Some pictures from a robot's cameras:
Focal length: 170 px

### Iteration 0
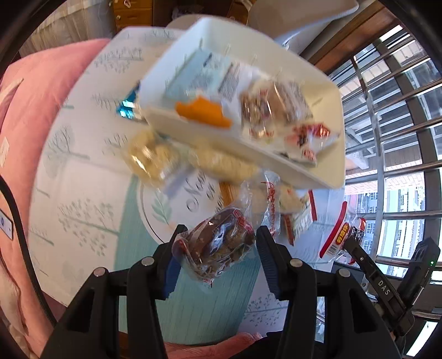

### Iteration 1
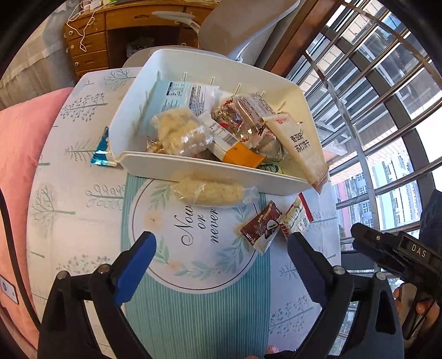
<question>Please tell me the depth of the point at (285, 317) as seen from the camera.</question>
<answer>22.9 centimetres.</answer>
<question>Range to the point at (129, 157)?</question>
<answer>16.6 centimetres.</answer>
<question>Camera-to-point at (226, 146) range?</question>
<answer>23.9 centimetres.</answer>
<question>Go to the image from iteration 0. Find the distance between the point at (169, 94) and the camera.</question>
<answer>24.0 centimetres.</answer>
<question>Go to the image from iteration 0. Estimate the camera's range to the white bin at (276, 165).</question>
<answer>20.9 centimetres.</answer>
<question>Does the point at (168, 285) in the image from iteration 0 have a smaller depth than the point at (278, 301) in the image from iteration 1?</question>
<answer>Yes.</answer>
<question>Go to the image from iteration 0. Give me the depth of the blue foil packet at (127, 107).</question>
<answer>22.1 centimetres.</answer>
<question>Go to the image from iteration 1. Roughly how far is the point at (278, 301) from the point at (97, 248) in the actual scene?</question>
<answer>30.4 centimetres.</answer>
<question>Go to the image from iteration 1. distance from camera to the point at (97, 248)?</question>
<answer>19.0 centimetres.</answer>
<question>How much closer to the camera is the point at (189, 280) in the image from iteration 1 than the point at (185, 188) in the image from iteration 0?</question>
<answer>3.6 centimetres.</answer>
